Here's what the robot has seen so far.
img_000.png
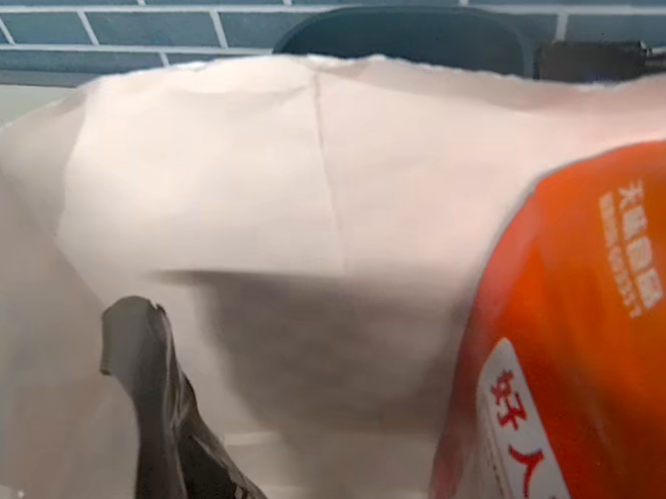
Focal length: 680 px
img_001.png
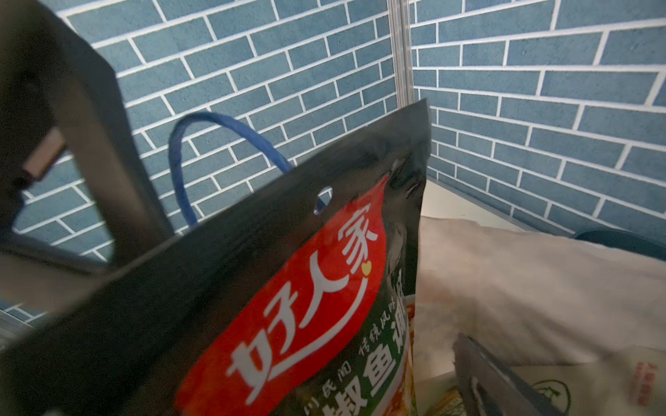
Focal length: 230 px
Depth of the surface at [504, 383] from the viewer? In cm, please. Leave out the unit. 6.6
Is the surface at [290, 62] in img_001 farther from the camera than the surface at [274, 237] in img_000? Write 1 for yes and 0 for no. 1
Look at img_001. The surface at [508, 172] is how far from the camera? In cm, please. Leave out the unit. 45.9
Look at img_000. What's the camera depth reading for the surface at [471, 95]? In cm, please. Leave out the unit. 14.0
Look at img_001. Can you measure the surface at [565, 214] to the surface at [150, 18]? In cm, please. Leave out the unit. 74.8
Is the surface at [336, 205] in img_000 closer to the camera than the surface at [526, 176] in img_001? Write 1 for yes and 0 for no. 1
